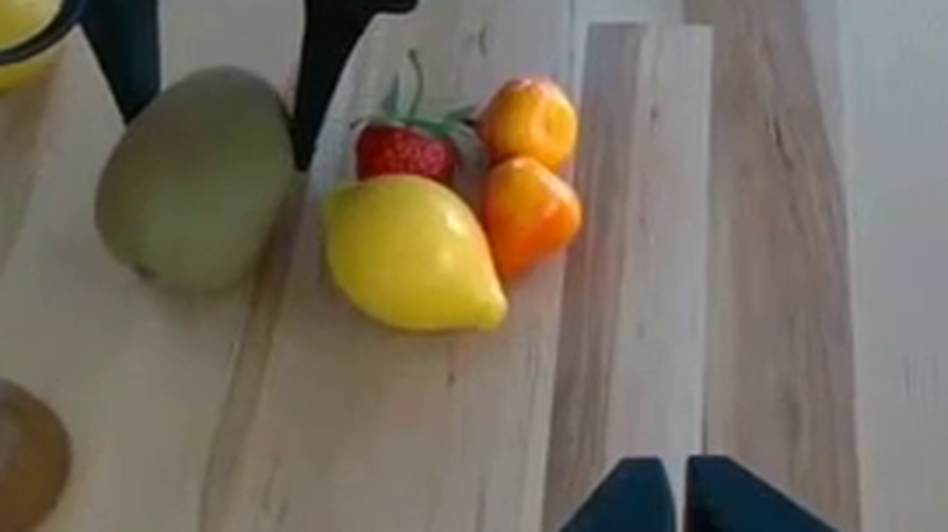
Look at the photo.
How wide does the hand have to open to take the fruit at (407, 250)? ~1.8 inches
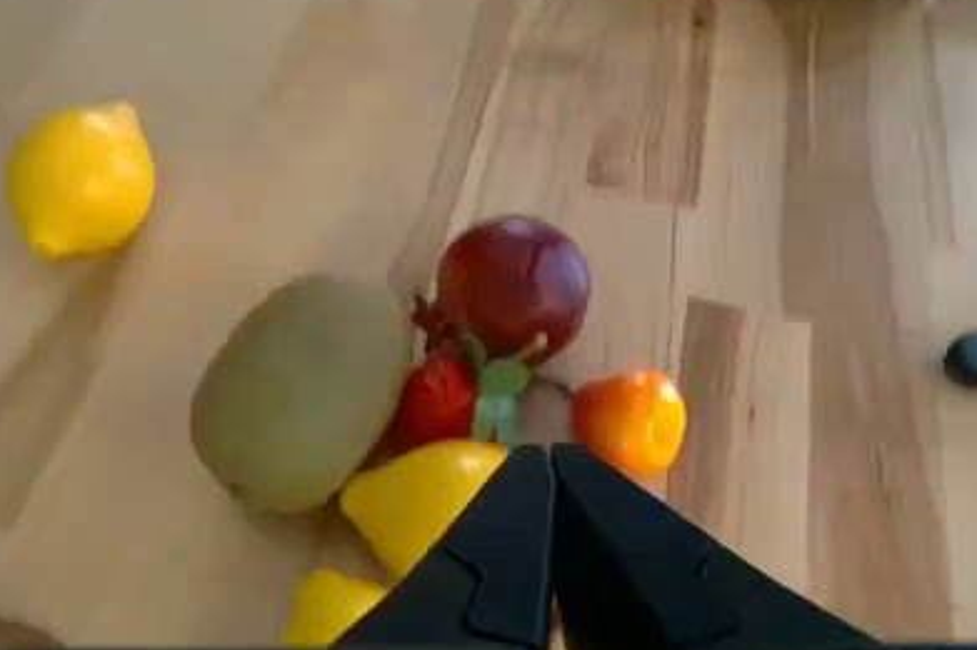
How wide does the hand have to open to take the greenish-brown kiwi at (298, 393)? ~1.9 inches
